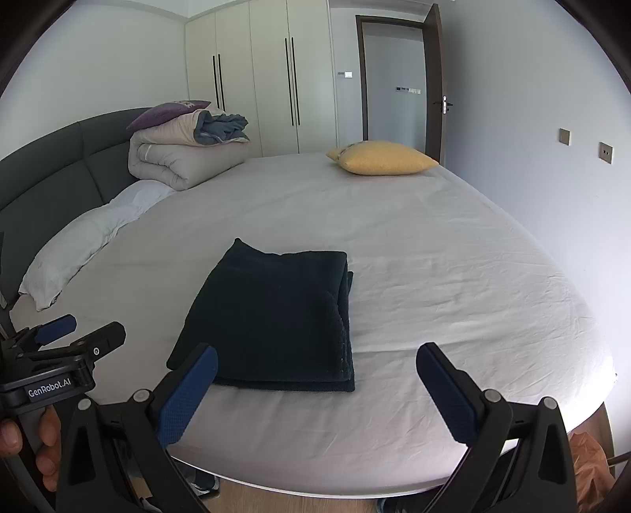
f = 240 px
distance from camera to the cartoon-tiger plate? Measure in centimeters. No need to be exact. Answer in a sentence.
The camera can't see the cartoon-tiger plate from here.
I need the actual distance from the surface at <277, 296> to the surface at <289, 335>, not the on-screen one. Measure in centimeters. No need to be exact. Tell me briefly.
Close to 7cm.
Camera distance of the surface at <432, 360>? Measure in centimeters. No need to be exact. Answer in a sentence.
I'd say 10cm.
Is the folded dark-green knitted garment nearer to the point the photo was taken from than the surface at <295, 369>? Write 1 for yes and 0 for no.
0
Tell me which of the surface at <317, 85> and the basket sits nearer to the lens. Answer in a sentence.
No basket in view, so I can't say.
